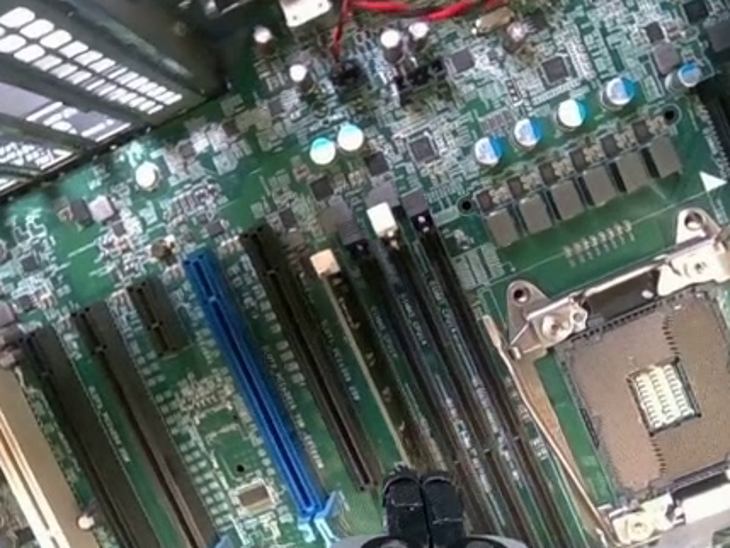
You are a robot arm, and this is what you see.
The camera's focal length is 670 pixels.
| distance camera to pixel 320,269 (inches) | 7.6 |
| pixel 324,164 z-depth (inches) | 8.0 |
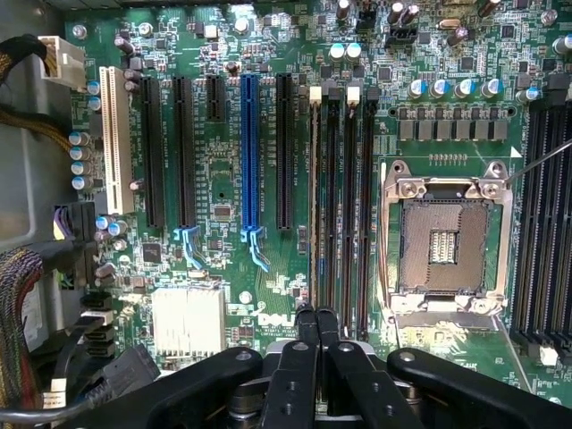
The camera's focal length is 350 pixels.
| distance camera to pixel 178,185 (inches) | 8.5 |
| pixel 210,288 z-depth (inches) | 8.8 |
